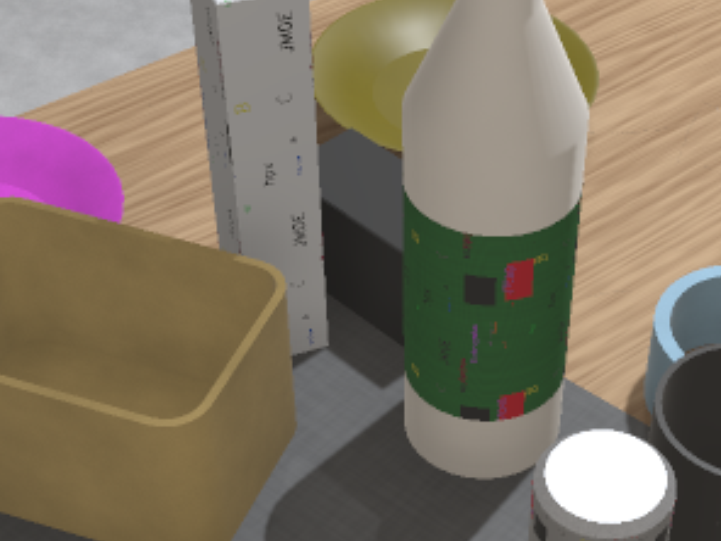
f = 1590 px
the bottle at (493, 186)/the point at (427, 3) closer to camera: the bottle at (493, 186)
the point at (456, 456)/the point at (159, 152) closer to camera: the point at (456, 456)
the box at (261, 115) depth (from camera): 27.9 inches
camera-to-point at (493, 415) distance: 28.2 inches
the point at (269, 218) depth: 29.4 inches
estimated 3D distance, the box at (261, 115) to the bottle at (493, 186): 5.1 inches
